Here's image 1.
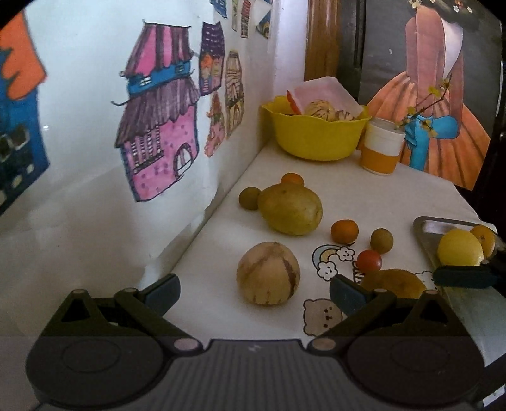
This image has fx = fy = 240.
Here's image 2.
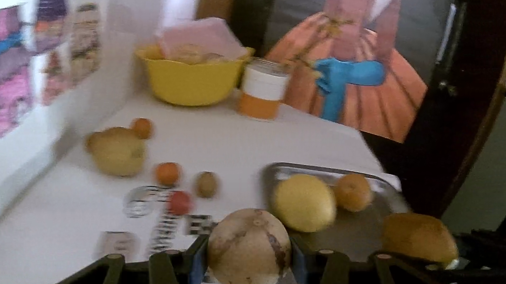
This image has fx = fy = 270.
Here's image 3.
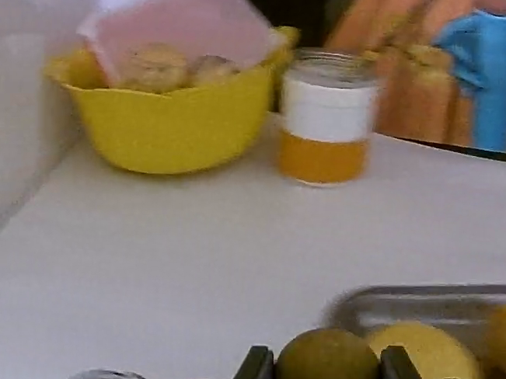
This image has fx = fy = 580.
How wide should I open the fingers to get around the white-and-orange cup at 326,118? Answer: 8.1 cm
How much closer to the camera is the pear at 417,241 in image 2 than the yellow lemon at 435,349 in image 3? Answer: 11.0 cm
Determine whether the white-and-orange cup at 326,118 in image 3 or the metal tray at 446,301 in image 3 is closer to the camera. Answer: The metal tray
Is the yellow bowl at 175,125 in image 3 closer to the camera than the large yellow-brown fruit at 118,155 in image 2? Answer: No
